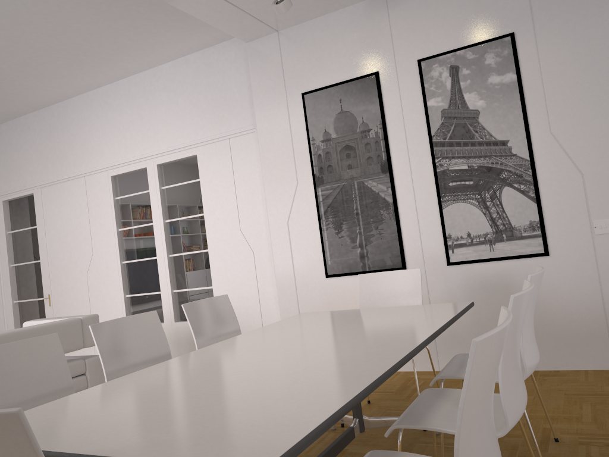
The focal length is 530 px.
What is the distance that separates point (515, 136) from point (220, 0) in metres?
2.66

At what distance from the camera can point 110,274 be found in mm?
6524

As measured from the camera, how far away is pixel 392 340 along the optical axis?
232 cm

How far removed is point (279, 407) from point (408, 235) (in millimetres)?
3232

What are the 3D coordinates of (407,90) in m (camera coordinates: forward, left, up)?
(4.59, -0.89, 1.10)

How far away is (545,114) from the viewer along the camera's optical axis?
408cm

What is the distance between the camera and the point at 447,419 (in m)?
1.97

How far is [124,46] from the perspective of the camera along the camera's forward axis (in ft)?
18.0

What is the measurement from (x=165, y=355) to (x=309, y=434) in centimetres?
193

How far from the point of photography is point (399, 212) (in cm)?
462

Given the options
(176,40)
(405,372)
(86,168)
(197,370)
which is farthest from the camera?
(86,168)

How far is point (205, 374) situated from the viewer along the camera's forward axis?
2.12m

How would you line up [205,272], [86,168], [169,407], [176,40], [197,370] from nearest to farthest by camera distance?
[169,407], [197,370], [176,40], [205,272], [86,168]

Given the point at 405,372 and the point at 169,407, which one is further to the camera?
the point at 405,372

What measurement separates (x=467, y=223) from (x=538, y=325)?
96cm

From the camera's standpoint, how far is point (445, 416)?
2.00m

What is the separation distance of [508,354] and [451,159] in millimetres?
2787

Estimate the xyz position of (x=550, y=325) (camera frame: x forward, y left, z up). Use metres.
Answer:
(4.07, -1.90, -0.83)

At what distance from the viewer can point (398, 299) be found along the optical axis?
146 inches

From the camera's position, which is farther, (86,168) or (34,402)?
(86,168)

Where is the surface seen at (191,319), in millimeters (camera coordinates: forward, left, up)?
(3321, 710, -645)

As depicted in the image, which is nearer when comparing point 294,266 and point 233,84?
point 294,266

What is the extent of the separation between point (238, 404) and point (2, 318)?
718cm
